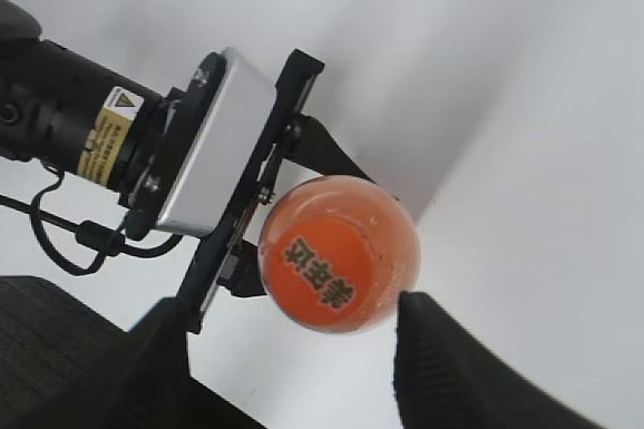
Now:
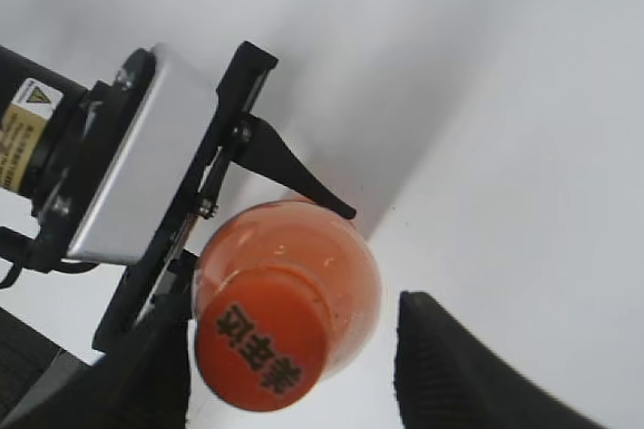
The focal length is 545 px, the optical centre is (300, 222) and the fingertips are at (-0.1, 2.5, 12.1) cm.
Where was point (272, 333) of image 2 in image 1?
[330, 259]
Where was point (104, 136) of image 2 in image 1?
[186, 122]
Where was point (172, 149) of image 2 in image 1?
[239, 135]
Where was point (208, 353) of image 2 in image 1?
[278, 278]
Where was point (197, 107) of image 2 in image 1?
[258, 99]
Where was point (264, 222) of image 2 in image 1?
[317, 192]
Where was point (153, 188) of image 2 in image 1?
[225, 167]
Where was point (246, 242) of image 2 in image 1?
[302, 209]
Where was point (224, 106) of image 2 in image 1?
[279, 104]
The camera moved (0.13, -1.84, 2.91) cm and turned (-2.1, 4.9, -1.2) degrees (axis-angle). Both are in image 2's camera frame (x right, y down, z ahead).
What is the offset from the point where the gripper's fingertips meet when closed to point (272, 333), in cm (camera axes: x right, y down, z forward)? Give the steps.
Same point in image 1: (330, 259)
Lens distortion: small
With the camera's turn undone = (330, 259) rotated by (2.1, -4.9, 1.2) degrees = (283, 239)
Parallax in y = 239 - 333 = -94 px
Pixels from centre = 239 - 222 = 17 px
Depth = (focal length * move down - pixels from centre * move ahead) / parallax = (545 * (-1.84) - 17 * 2.91) / (-94) = (-1002.8 - 49.47) / (-94) = -1052.27 / (-94) = 11.2 cm
Right of the camera = (x - centre x) * depth / focal length = (272 - 300) * 11.2 / 545 = -0.6 cm
Down from the camera = (y - centre y) * depth / focal length = (333 - 222) * 11.2 / 545 = 2.3 cm
From the fingertips = (right, down, depth) - fingertips = (-0.6, 2.3, 11.2) - (-0.1, 2.5, 12.1) = (-0.5, -0.2, -0.9) cm
Would the fingertips close on that exact spot? yes
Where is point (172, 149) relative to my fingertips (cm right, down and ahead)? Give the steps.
Same point in image 1: (239, 135)
Lens distortion: small
With the camera's turn undone = (239, 135) rotated by (2.1, -4.9, 1.2) degrees = (193, 111)
Parallax in y = 111 - 149 = -38 px
Pixels from centre = 111 - 222 = -111 px
Depth = (focal length * move down - pixels from centre * move ahead) / parallax = (545 * (-1.84) - (-111) * 2.91) / (-38) = (-1002.8 - (-323.01)) / (-38) = -679.79 / (-38) = 17.9 cm
Right of the camera = (x - centre x) * depth / focal length = (172 - 300) * 17.9 / 545 = -4.2 cm
Down from the camera = (y - centre y) * depth / focal length = (149 - 222) * 17.9 / 545 = -2.4 cm
From the fingertips = (right, down, depth) - fingertips = (-4.2, -2.4, 17.9) - (-0.1, 2.5, 12.1) = (-4.1, -4.9, 5.8) cm
Would the fingertips close on that exact spot? no
